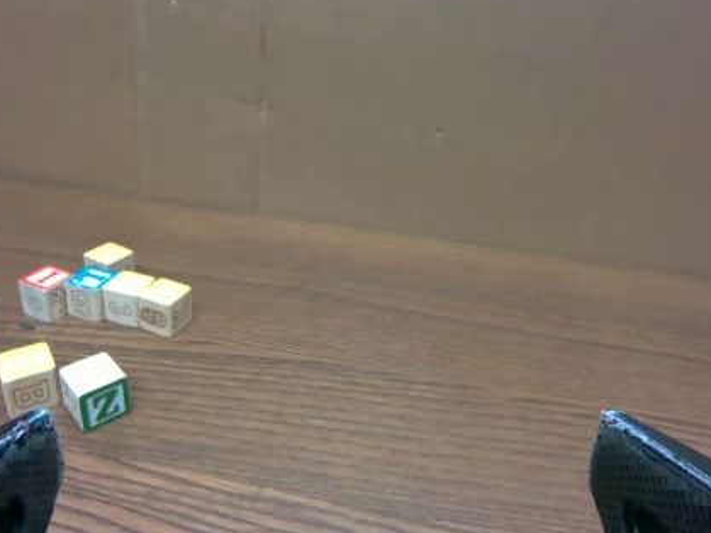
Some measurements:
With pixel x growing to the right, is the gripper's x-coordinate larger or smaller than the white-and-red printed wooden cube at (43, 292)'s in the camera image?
larger
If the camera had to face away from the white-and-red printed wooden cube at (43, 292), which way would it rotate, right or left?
right
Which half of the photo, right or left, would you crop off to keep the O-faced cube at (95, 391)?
right
